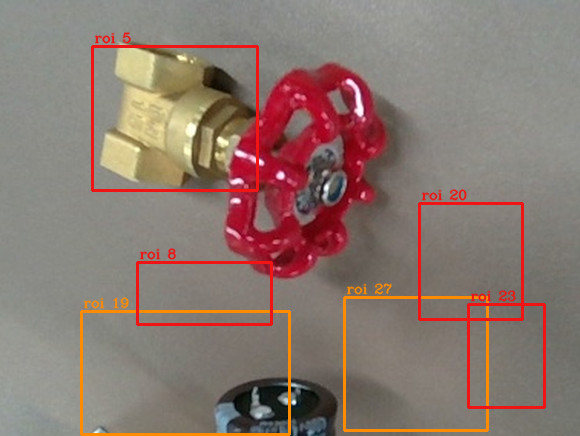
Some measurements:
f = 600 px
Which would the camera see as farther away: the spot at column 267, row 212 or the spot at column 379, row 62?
spot at column 379, row 62
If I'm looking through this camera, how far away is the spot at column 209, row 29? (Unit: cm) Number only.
17.4
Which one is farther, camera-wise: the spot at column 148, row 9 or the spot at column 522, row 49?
spot at column 148, row 9
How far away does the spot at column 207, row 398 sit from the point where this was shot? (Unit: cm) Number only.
19.8
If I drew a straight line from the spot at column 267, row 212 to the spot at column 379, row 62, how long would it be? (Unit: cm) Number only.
5.4
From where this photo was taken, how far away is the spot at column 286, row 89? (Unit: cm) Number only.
12.5
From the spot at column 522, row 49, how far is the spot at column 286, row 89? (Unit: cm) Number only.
6.4
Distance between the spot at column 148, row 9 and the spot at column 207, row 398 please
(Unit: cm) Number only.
12.3
